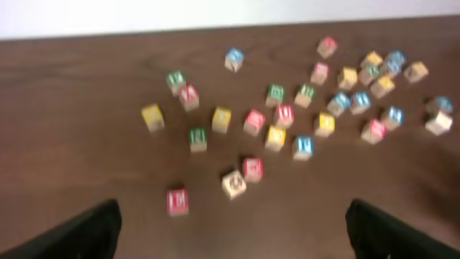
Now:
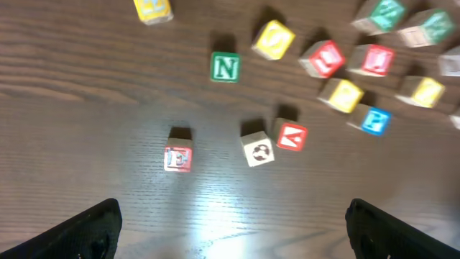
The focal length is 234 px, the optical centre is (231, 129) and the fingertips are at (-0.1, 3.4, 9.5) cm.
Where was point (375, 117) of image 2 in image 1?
[302, 141]
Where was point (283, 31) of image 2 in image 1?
[224, 111]
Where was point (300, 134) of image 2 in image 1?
[257, 163]
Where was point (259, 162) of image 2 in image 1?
[236, 191]
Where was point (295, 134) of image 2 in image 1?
[254, 164]
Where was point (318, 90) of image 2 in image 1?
[263, 142]
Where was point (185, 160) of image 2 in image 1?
[181, 202]
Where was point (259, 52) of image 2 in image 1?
[217, 129]
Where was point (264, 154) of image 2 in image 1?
[238, 183]
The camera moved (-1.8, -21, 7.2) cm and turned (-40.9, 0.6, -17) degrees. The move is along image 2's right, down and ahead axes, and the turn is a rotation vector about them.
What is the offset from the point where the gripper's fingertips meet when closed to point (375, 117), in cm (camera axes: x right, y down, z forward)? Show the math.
Same point in image 1: (302, 141)
Lens distortion: small
With the camera's turn undone = (302, 141) rotated by (40.9, -0.6, 17) degrees = (336, -21)
Shift in y = -21 − 117 = -138 px
Pixels from centre = -21 − 129 = -150 px
Depth = (focal length × move down − pixels from centre × move ahead) ÷ shift = (234 × (-21) − (-150) × 7.2) ÷ (-138) = (-4914 − (-1080)) ÷ (-138) = -3834 ÷ (-138) = 27.8 cm
Right of the camera = (x − centre x) × depth ÷ focal length = (375 − 231) × 27.8 ÷ 234 = 17.1 cm
Down from the camera = (y − centre y) × depth ÷ focal length = (117 − 129) × 27.8 ÷ 234 = -1.4 cm
From the fingertips = (right, down, depth) − fingertips = (17.1, -1.4, 27.8) − (-0.1, 3.4, 9.5) = (17.2, -4.8, 18.3) cm
Between the fingers? no
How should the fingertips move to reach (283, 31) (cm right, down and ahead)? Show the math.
Same point in image 1: (224, 111)
Lens distortion: small
With the camera's turn undone = (224, 111) rotated by (40.9, -0.6, 17) degrees = (259, -106)
Shift in y = -106 − 31 = -137 px
Pixels from centre = -106 − 129 = -235 px
Depth = (focal length × move down − pixels from centre × move ahead) ÷ shift = (234 × (-21) − (-235) × 7.2) ÷ (-137) = (-4914 − (-1692)) ÷ (-137) = -3222 ÷ (-137) = 23.5 cm
Right of the camera = (x − centre x) × depth ÷ focal length = (283 − 231) × 23.5 ÷ 234 = 5.2 cm
Down from the camera = (y − centre y) × depth ÷ focal length = (31 − 129) × 23.5 ÷ 234 = -9.8 cm
From the fingertips = (right, down, depth) − fingertips = (5.2, -9.8, 23.5) − (-0.1, 3.4, 9.5) = (5.3, -13.2, 14.0) cm
Between the fingers? no
